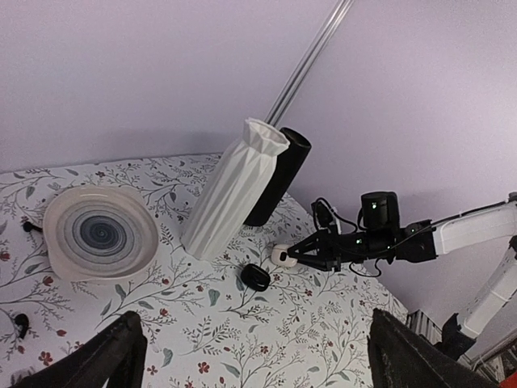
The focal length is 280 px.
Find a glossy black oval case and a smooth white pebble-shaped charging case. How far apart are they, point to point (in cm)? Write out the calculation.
Glossy black oval case: pixel (255, 277), depth: about 45.5 cm
Smooth white pebble-shaped charging case: pixel (279, 255), depth: about 53.6 cm
Gap in the image plane: about 5.2 cm
Depth gap = 53.6 - 45.5 = 8.1 cm
Total distance = sqrt(gap in the image plane^2 + depth gap^2) = sqrt(5.2^2 + 8.1^2) = 9.6 cm
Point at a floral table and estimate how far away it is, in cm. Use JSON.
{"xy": [323, 323], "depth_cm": 46.6}
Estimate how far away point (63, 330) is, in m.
0.242
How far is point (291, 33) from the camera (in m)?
0.639
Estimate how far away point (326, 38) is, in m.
0.711
